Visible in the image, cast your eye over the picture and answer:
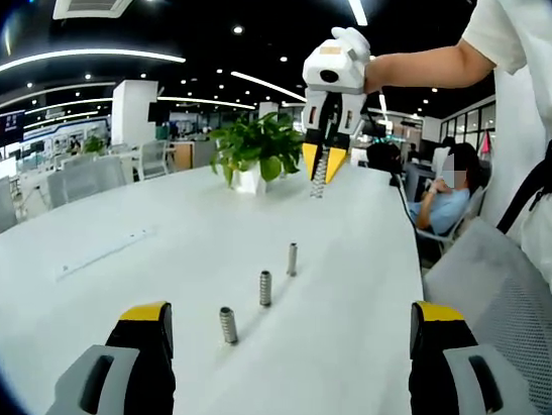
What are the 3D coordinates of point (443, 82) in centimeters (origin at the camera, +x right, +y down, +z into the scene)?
(27.4, -21.5, 22.8)

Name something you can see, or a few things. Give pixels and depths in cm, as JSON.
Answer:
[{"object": "table", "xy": [373, 220], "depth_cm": 59.5}]

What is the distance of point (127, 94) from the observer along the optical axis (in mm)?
4033

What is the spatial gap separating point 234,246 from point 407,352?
36.2 cm

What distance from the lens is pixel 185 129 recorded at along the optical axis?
588.7 cm

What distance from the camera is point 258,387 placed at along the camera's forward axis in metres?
0.159

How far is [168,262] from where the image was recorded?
1.162 ft

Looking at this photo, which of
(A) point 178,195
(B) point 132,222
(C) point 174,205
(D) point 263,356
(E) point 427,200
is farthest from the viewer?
(E) point 427,200

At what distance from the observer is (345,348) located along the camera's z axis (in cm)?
20.5

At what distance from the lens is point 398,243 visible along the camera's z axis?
0.461 metres

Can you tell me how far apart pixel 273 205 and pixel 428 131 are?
6.212 meters

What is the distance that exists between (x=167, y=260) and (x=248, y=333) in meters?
0.224

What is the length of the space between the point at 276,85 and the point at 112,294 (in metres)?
6.310

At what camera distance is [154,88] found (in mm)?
4567

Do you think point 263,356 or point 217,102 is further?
point 217,102

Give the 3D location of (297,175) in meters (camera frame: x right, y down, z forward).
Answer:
(0.116, -0.178, 1.164)

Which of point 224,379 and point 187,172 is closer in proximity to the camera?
point 224,379

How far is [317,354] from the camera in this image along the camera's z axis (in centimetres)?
20.0
